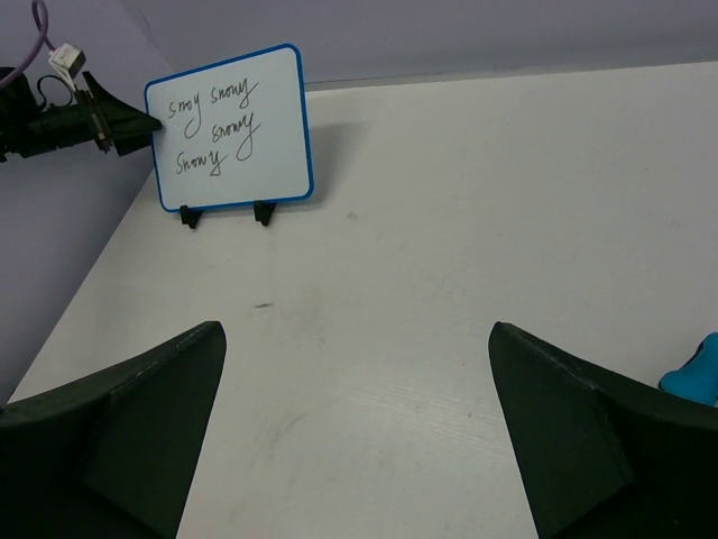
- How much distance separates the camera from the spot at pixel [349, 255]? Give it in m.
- That's 0.577 m.
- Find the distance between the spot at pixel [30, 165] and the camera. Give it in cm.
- About 72.9 cm.
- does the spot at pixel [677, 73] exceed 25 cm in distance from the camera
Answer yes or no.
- Yes.
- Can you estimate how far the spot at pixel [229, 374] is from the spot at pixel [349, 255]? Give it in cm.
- My estimate is 21.4 cm.
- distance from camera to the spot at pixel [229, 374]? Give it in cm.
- 55.5 cm or so.
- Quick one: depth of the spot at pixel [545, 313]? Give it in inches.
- It's 17.5 in away.
